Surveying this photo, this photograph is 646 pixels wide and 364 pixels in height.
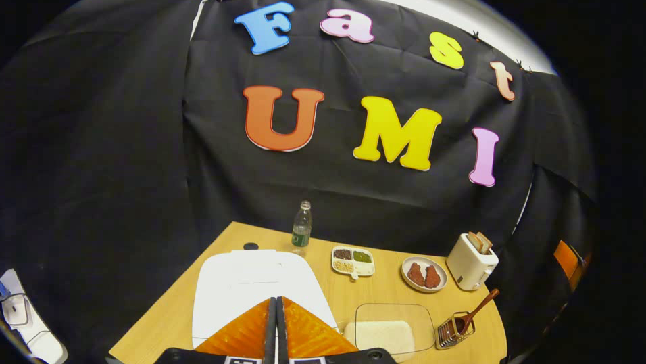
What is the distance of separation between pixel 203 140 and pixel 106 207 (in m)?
0.48

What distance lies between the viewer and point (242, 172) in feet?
2.63

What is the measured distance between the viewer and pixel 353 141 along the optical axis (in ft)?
2.60

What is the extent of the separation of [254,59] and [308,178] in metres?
0.59

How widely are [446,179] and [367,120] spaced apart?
1.401 ft

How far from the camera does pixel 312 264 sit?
1.987 ft

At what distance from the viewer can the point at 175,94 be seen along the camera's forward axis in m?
0.64

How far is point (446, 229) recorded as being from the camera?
0.84 meters

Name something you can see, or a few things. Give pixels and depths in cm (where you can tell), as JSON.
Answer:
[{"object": "divided dish", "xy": [353, 261], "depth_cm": 63.4}, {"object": "chopstick holder", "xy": [452, 331]}, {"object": "plastic bottle", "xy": [301, 226], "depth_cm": 60.6}, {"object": "white rice cooker", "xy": [253, 284]}, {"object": "white toaster", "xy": [471, 260]}, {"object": "wooden spoon", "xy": [479, 308]}]

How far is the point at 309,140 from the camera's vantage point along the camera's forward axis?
0.80m

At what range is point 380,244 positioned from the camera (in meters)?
0.89

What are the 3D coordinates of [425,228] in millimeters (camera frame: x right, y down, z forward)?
(458, 213, 854)

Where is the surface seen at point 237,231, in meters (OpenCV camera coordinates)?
(-0.309, 0.201, 0.722)

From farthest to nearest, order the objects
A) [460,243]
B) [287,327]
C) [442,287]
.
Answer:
[460,243] → [442,287] → [287,327]

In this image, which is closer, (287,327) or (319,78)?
(287,327)

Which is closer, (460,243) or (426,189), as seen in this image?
(460,243)

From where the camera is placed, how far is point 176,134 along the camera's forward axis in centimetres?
69.8

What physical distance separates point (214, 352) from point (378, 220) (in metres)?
0.86
